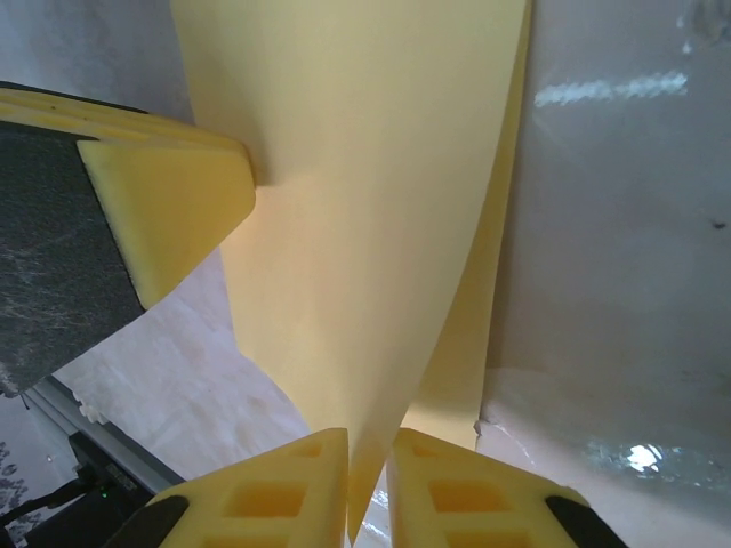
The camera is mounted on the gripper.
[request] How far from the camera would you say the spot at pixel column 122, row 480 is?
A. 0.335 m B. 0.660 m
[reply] A
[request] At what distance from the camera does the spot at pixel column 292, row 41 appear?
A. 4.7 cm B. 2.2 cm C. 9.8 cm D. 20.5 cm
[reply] C
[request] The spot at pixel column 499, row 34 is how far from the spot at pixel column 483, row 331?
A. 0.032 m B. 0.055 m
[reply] B
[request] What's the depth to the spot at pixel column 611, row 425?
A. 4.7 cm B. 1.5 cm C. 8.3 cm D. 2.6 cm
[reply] C
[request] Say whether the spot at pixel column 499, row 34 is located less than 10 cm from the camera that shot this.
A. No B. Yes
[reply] B
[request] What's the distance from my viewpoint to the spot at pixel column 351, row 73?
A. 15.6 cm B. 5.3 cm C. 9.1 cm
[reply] C
